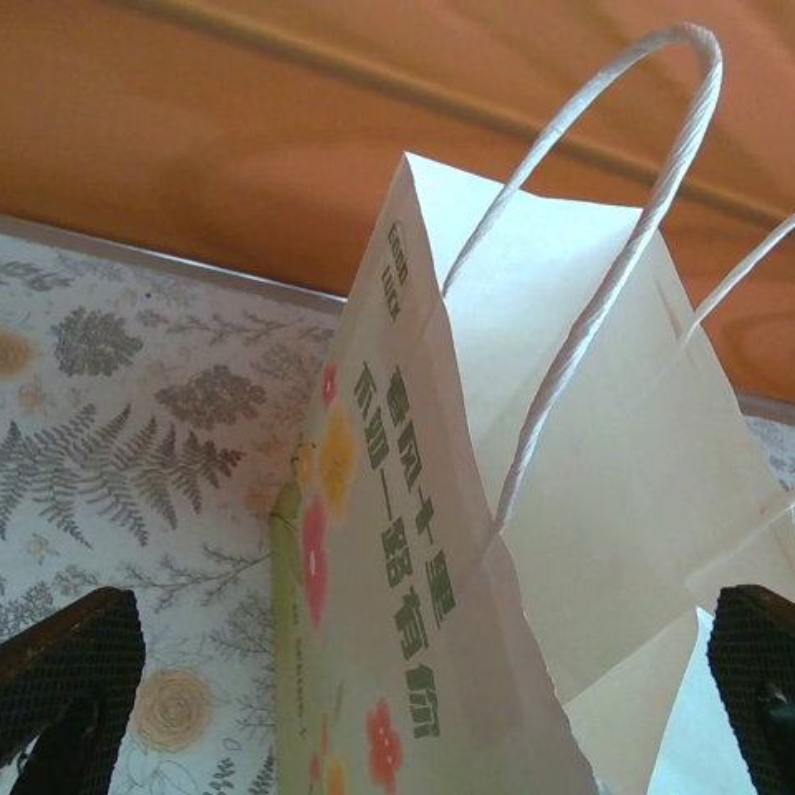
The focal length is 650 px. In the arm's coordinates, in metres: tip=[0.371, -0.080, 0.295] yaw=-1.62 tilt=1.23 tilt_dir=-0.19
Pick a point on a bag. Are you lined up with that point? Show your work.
Bag: pixel (434, 678)
Going straight down, the gripper lands: below the picture
Offset right in the picture ≈ 0.036 m
Offset up in the picture ≈ 0.022 m
Picture right, in the arm's axes = (cos(yaw), sin(yaw)) = (cos(-1.62), sin(-1.62)) = (-0.049, -0.999)
Picture up, in the arm's axes = (-sin(yaw), cos(yaw)) = (0.999, -0.049)
Move = offset right · picture right + offset up · picture up = 0.036 · (-0.049, -0.999) + 0.022 · (0.999, -0.049) = (0.020, -0.037) m
Goal = tip + move = (0.371, -0.080) + (0.020, -0.037) = (0.391, -0.117) m
Distance to move = √(0.020² + (-0.037)²) = 0.042 m
Lined up (within 0.02 m)? 0.042 ≥ 0.02, so no
